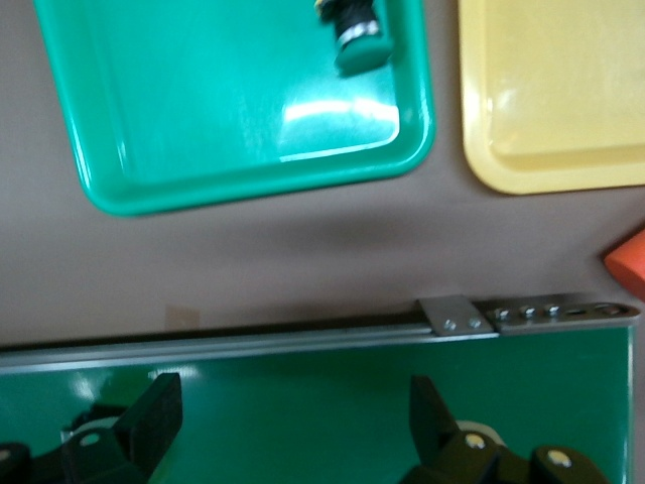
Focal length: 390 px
Suppose I mirror this picture across its horizontal axis. Would the green tray at pixel (198, 103) then appear on the right or left? Left.
Of two statements, 'the yellow tray at pixel (554, 68) is left of the centre' and 'the yellow tray at pixel (554, 68) is right of the centre', which is false, the first or the second? The first.
